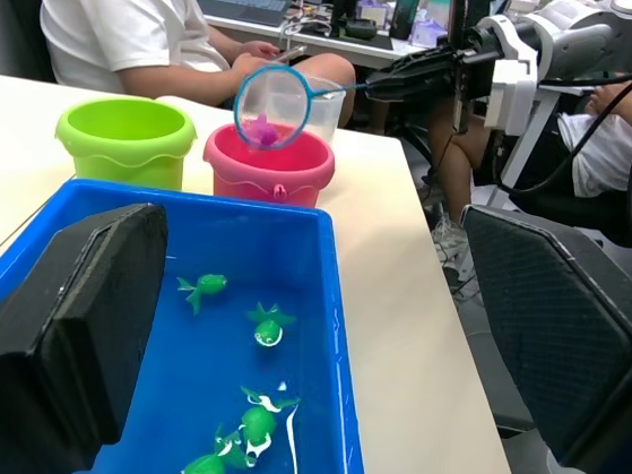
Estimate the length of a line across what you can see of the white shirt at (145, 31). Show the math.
Real size: about 33.3 cm
Endpoints: (43, 31), (207, 31)
Apparent size = 207 - 43 = 164 px
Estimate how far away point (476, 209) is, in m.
0.096
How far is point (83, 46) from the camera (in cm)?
83.6
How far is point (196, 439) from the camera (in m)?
0.235
